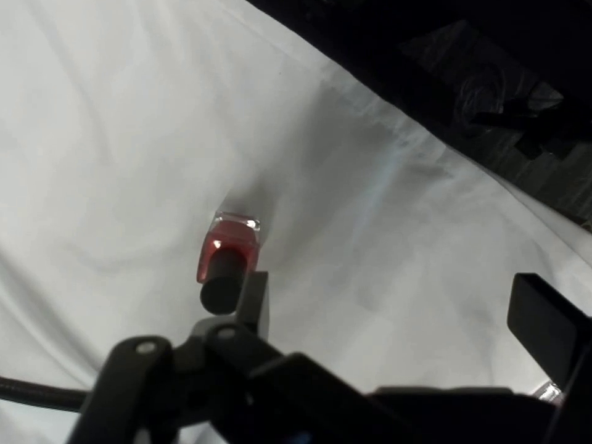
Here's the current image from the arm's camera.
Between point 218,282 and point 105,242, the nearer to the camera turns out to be point 218,282.
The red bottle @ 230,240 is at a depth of 21.2cm.
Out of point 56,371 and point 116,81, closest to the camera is point 116,81.
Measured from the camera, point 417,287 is 27.3cm away.
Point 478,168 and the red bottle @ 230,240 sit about 14.4cm from each other.
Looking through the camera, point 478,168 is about 25.1cm away.
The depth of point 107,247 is 25.4cm.
